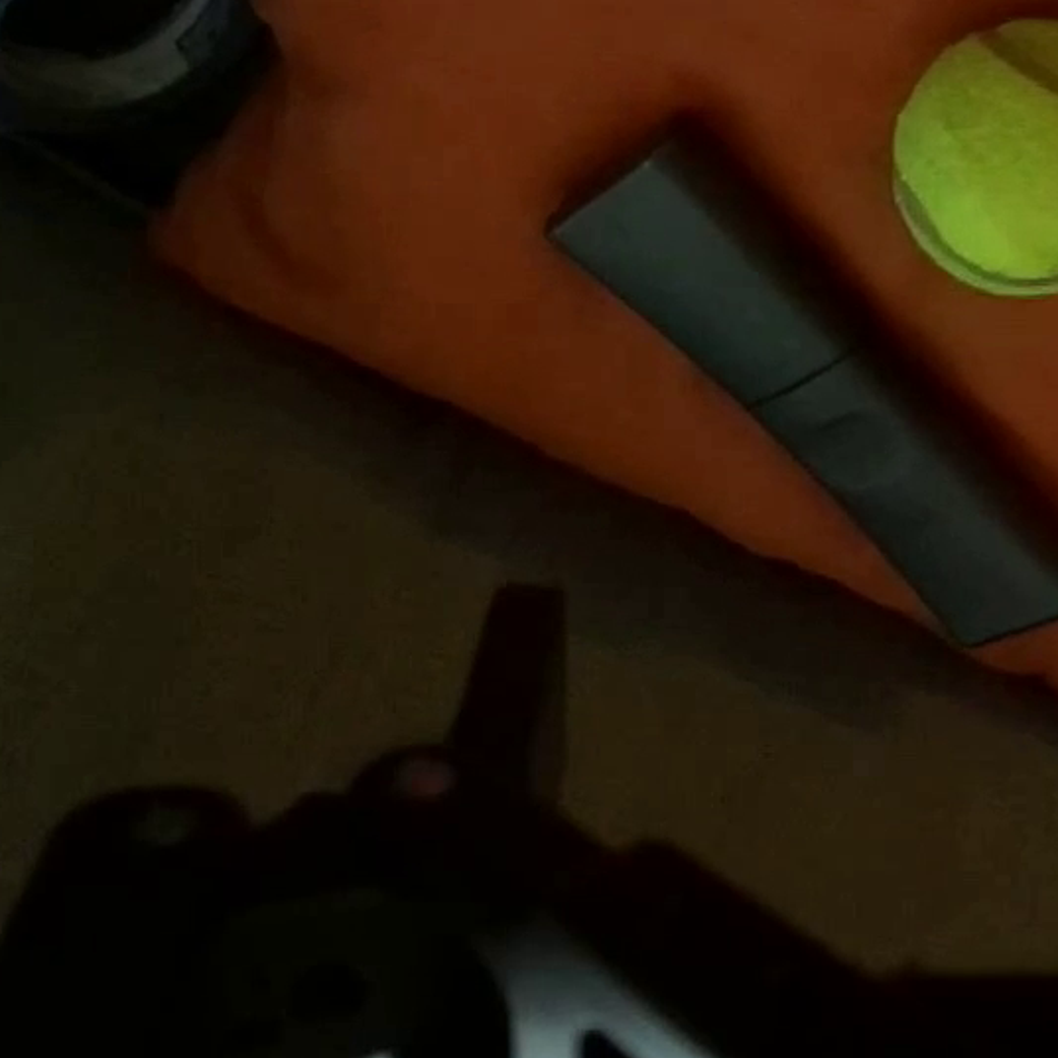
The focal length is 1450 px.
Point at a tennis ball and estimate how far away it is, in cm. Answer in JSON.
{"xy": [1027, 134], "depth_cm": 31.2}
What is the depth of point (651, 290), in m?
0.389
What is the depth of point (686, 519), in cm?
51.8
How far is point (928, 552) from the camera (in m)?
0.424
